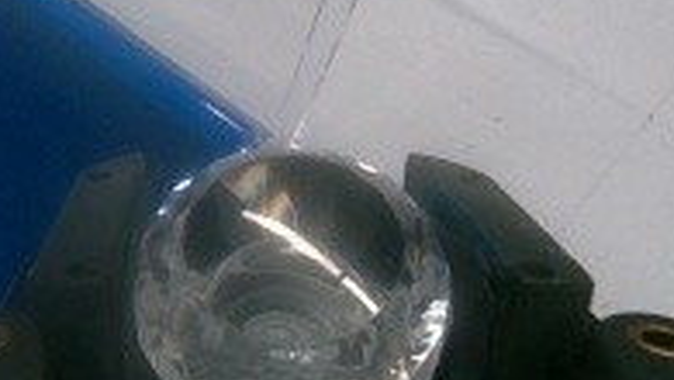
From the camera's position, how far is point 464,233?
90 millimetres

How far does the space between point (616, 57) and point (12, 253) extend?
0.494 ft

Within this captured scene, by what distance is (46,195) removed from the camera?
0.144 meters

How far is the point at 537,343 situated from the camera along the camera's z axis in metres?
0.081

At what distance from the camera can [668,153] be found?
183 mm

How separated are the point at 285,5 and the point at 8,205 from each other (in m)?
0.093

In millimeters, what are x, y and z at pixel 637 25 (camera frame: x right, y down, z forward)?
(75, -42, 205)

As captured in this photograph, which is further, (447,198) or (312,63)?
(312,63)

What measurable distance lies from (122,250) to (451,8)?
0.470 feet

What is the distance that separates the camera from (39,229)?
139 mm

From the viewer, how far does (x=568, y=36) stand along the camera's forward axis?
0.659 feet

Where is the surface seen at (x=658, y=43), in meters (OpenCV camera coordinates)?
(0.078, -0.036, 0.202)

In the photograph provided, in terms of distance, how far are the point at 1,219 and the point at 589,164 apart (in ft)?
0.420

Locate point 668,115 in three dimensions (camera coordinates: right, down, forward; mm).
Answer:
(76, -17, 189)

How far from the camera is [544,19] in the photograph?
0.203 meters

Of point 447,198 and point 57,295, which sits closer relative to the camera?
point 57,295

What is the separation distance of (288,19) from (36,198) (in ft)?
0.279

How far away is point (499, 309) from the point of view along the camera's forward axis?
81 millimetres

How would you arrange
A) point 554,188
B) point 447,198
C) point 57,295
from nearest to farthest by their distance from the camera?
point 57,295 < point 447,198 < point 554,188

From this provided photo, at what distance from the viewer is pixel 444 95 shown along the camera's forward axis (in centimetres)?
18.6

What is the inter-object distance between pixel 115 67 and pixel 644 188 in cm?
11.9

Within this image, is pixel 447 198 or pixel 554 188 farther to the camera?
pixel 554 188

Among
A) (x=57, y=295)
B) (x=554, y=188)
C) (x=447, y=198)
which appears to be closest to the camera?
(x=57, y=295)
